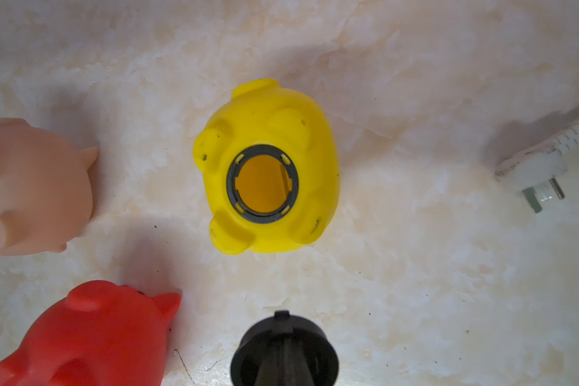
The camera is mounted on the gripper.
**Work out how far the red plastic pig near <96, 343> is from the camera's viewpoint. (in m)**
It's 0.192 metres away.

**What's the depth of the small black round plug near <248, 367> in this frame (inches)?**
That's 3.7 inches.

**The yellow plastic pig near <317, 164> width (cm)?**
Looks like 8.8 centimetres.

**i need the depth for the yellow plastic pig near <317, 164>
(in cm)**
Somewhere near 16.8 centimetres.

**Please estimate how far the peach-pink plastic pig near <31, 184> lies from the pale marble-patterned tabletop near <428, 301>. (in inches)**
Looks like 13.7 inches.

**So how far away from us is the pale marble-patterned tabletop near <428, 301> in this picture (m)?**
Close to 0.228 metres.

